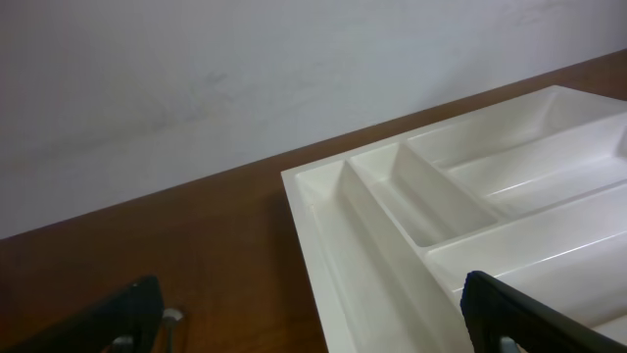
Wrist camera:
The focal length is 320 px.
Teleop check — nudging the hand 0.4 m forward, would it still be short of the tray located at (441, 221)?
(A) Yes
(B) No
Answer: B
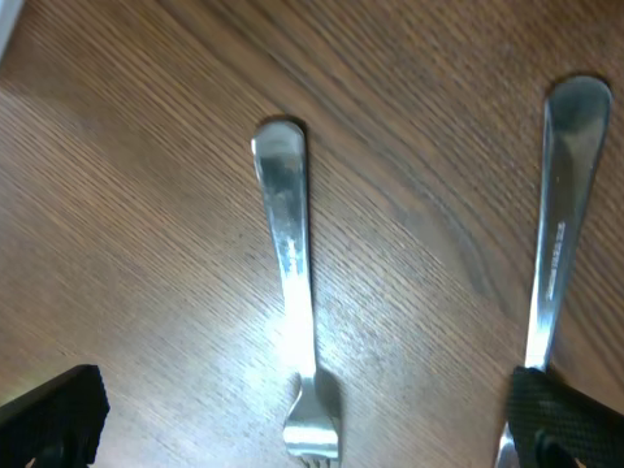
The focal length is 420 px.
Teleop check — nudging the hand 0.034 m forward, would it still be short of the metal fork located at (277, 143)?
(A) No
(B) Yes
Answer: B
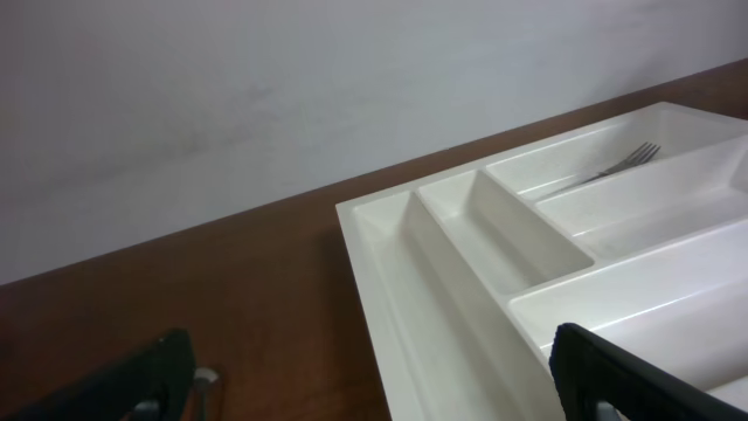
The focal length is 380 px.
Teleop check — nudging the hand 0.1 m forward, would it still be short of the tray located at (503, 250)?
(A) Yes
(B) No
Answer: A
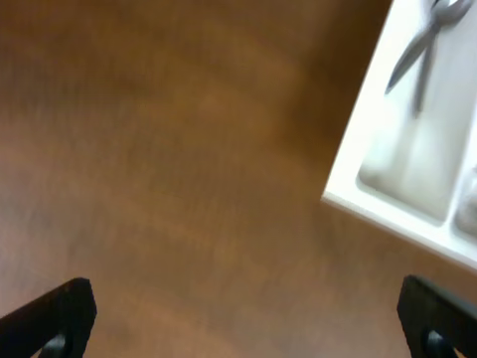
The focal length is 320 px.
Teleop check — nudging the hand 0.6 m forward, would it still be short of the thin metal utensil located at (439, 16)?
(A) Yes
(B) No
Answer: B
